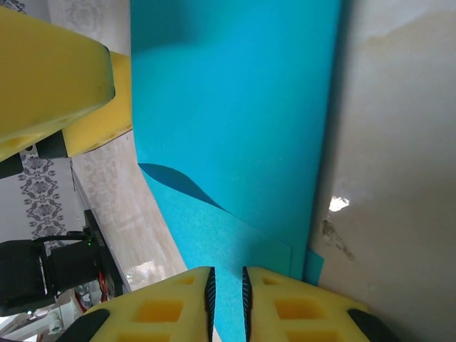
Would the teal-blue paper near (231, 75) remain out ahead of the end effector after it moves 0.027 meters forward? No
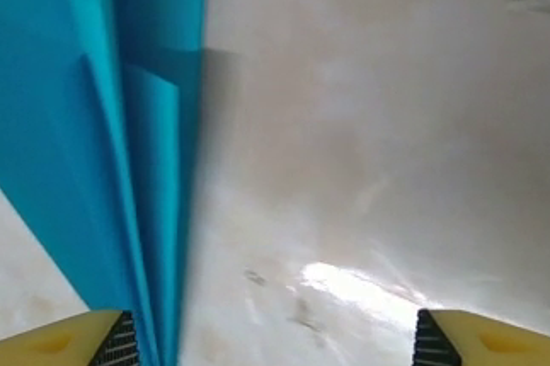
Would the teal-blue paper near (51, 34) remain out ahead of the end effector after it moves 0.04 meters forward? Yes
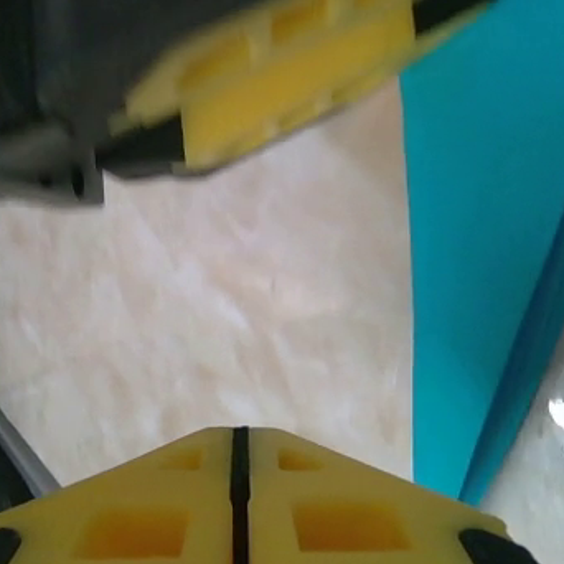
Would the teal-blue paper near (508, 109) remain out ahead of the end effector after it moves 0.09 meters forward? No
